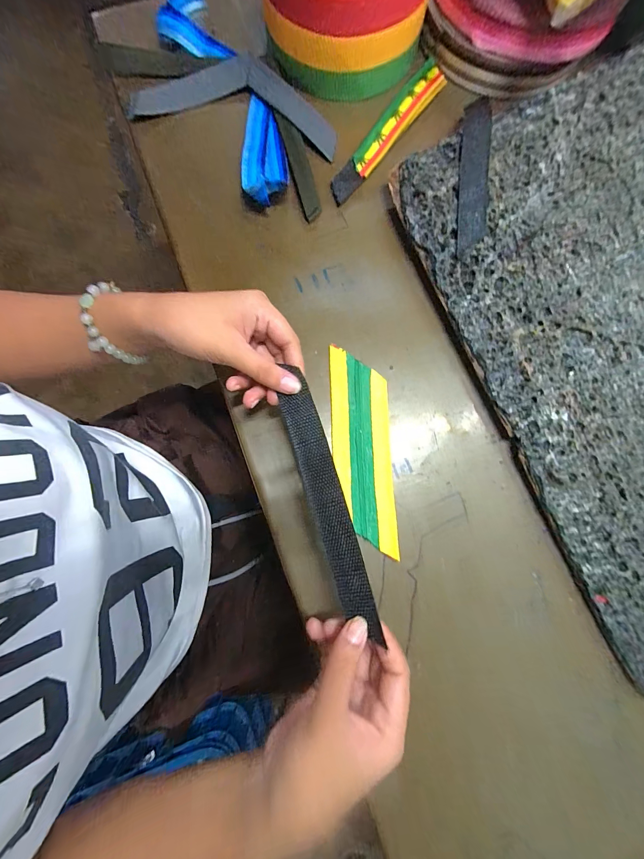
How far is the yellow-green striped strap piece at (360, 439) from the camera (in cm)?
29.0
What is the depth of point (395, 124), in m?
0.338
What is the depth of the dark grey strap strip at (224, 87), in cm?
35.0
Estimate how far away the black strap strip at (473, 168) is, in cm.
30.9
